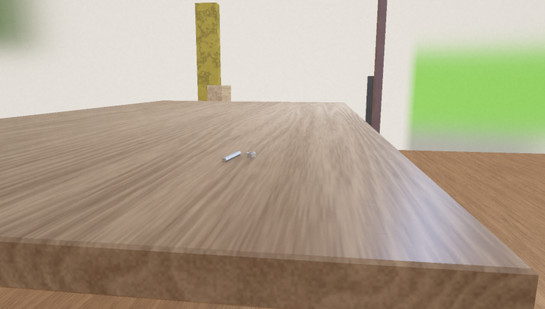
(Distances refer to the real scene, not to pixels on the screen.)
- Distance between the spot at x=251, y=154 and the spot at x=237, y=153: 1.7 cm
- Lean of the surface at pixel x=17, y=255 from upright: 0 degrees
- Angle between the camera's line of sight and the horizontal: 11 degrees
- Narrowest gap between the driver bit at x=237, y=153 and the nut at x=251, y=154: 0.8 cm
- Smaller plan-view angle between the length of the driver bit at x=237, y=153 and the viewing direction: 16 degrees
